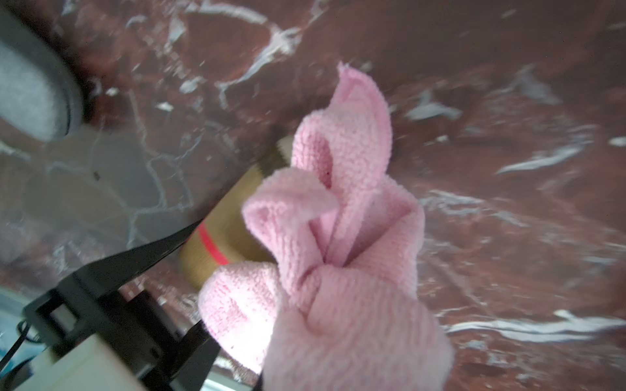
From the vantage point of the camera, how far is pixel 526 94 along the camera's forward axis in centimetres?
10.8

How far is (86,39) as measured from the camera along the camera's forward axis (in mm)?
165

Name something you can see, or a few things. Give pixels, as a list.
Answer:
- fluffy pink cloth (338, 219)

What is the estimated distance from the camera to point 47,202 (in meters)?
0.253

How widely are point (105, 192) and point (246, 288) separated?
21.8 cm

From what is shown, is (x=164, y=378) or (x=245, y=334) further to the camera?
(x=164, y=378)

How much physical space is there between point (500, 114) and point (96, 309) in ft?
0.802

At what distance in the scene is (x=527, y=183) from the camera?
0.395 feet

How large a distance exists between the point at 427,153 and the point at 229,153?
13.4 cm

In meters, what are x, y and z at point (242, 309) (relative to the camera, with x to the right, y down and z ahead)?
(-0.031, 0.051, 0.103)

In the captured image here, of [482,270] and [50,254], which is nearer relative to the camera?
[482,270]

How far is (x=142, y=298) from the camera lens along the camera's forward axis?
17.4 cm

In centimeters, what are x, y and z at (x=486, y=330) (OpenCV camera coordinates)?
(12.8, 9.3, 15.7)

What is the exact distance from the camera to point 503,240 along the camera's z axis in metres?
0.134

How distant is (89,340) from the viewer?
0.387 ft

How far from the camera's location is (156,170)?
19.1 cm

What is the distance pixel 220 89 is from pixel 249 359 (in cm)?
15.2

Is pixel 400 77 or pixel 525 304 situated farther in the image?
pixel 525 304
